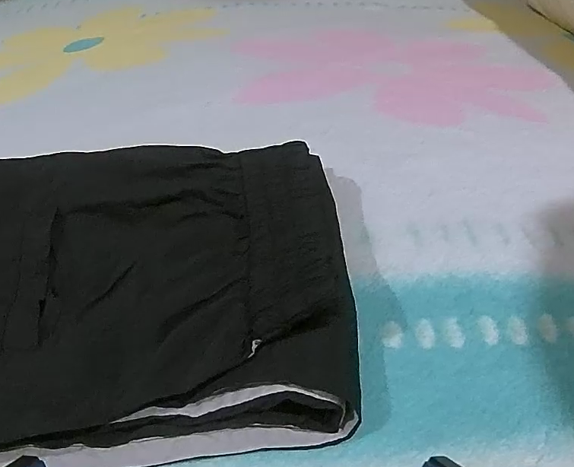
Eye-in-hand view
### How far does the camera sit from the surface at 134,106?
0.488 m

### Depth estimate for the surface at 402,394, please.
0.253 m

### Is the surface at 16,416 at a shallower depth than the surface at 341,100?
Yes

